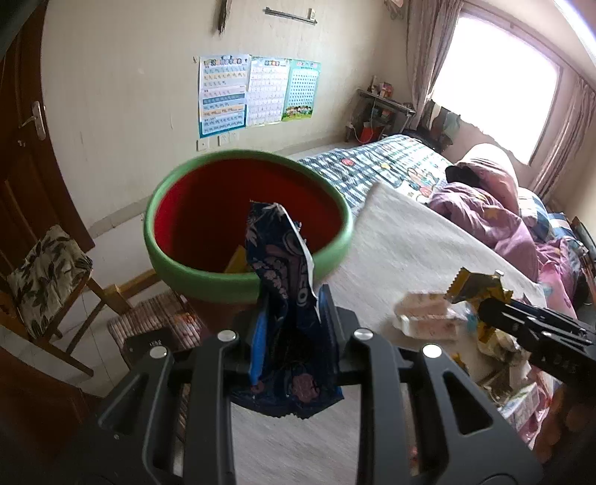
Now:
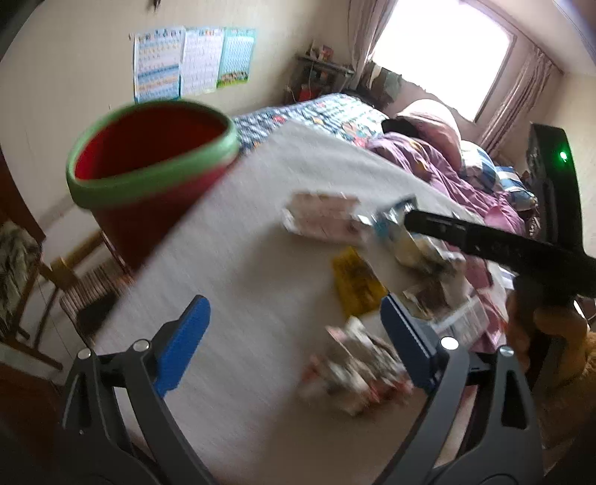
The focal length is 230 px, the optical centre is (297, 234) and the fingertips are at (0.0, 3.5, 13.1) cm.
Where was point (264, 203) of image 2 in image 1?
[373, 294]
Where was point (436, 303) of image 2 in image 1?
[503, 388]
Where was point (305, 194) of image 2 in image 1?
[418, 294]
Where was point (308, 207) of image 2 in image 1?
[419, 307]
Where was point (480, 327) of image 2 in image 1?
[533, 409]
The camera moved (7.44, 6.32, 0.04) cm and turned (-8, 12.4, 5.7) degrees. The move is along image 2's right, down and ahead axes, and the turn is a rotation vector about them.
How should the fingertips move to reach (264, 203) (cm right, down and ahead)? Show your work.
Same point in image 1: (373, 294)
Lens distortion: too large to triangulate
Depth ≈ 26.3 cm
Right of the camera = (x - centre x) * depth / focal length = (264 - 297) * 26.3 / 230 = -3.8 cm
Down from the camera = (y - centre y) * depth / focal length = (203 - 234) * 26.3 / 230 = -3.5 cm
From the fingertips = (right, down, depth) - fingertips = (-3.8, -3.5, 26.3) - (0.0, 3.5, 13.1) = (-3.8, -7.0, 13.2) cm
Between the fingers? no
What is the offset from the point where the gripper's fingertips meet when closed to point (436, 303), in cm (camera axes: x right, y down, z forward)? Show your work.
Same point in image 1: (503, 388)
Lens distortion: too large to triangulate
Depth ≈ 22.1 cm
Right of the camera ≈ 16.0 cm
Down from the camera ≈ 7.9 cm
From the fingertips = (right, down, depth) - fingertips = (16.0, 7.9, 22.1) - (0.0, 3.5, 13.1) = (16.0, 4.4, 9.0) cm
Between the fingers? no
